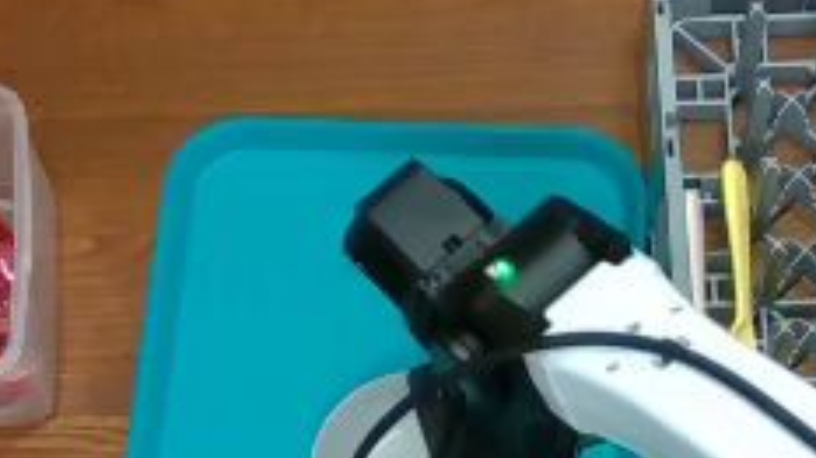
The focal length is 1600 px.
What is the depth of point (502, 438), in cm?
78.3
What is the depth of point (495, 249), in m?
0.655
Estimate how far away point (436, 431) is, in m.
0.813
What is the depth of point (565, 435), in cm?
81.7
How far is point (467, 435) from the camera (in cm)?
81.4
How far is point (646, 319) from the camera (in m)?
0.607
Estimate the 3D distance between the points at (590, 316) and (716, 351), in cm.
5.5
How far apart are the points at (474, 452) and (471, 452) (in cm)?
0.2
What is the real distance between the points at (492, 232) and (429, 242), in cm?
2.8
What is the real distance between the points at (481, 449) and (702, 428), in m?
0.259
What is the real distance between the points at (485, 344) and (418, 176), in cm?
10.8
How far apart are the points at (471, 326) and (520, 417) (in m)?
0.101
